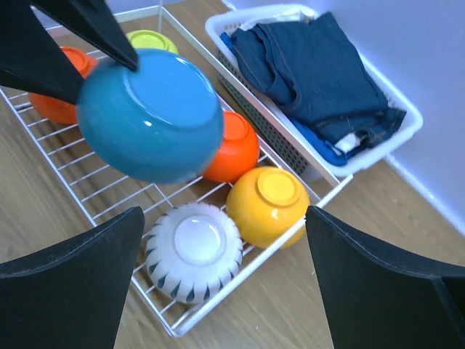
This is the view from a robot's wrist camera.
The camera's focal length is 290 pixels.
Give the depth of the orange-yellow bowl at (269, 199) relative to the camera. Roughly 327mm.
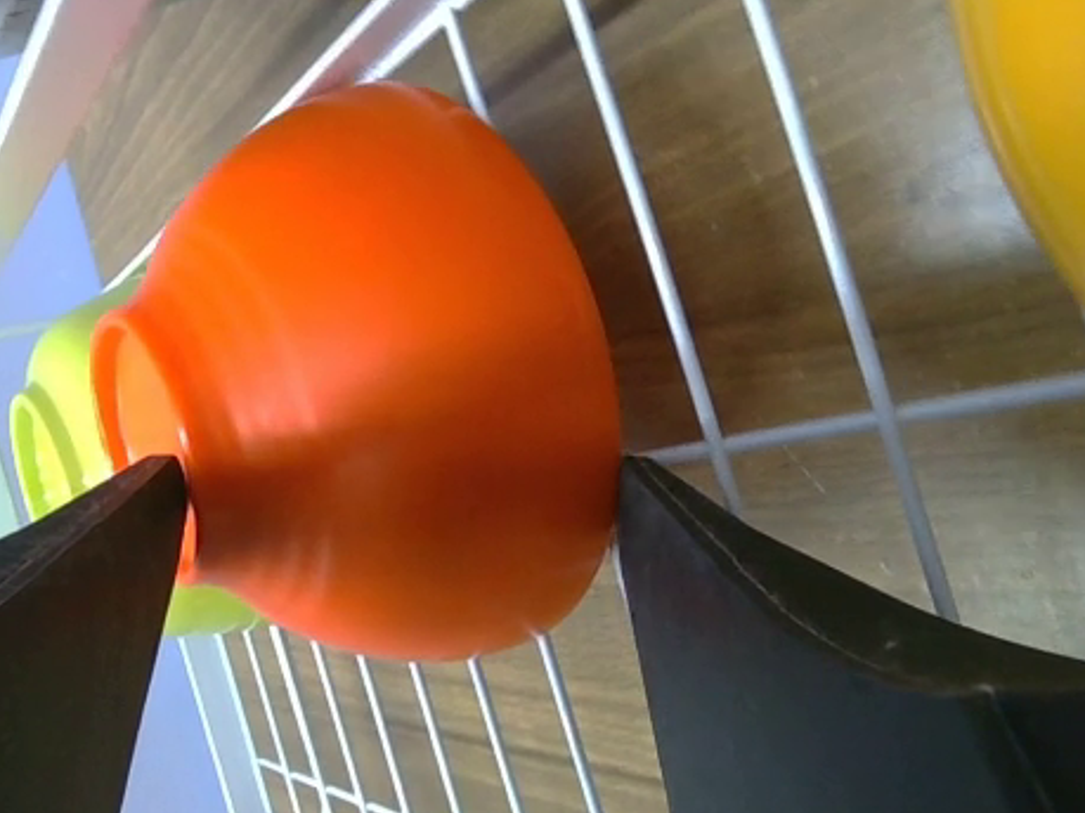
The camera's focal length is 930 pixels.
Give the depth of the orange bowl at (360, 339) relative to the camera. Roughly 135mm.
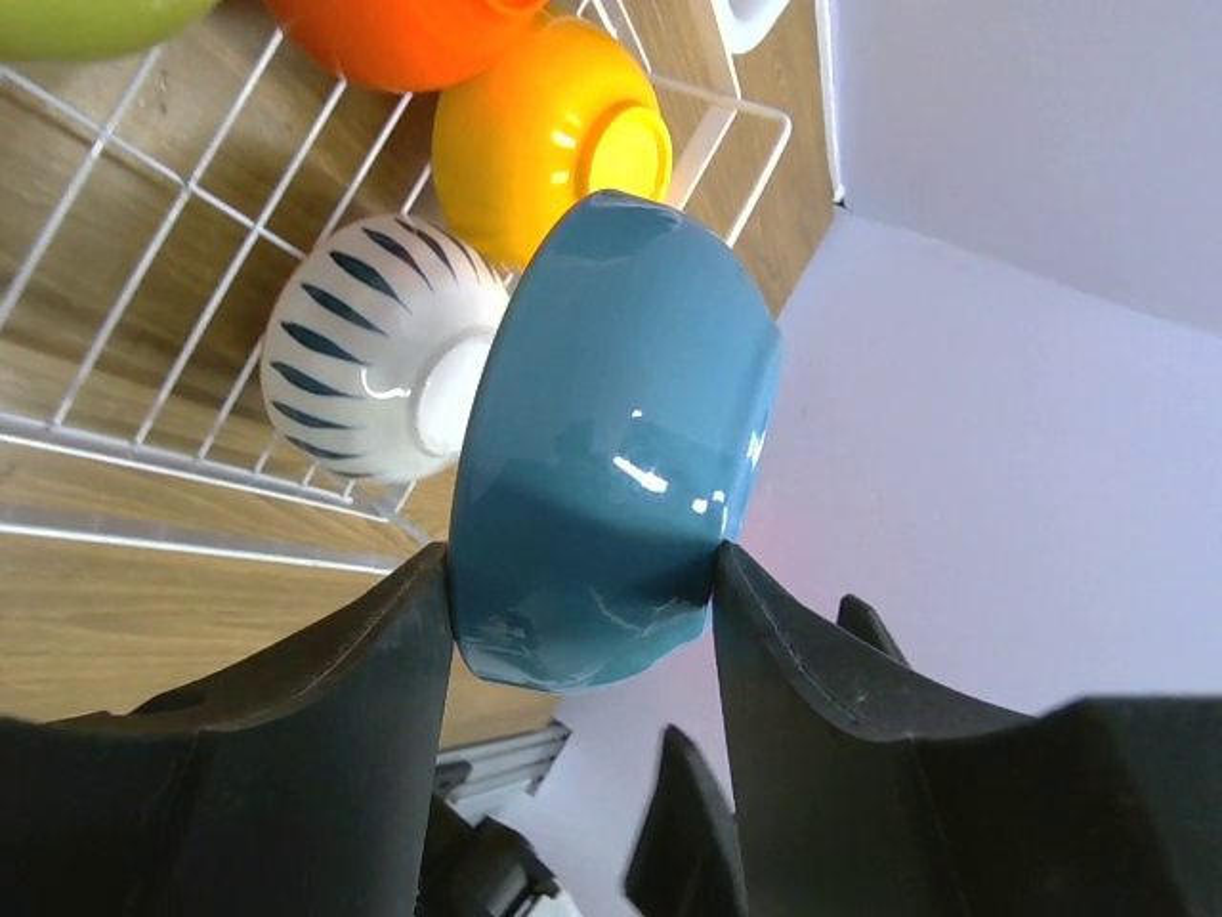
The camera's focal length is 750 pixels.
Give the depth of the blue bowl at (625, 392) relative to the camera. Roughly 128mm.
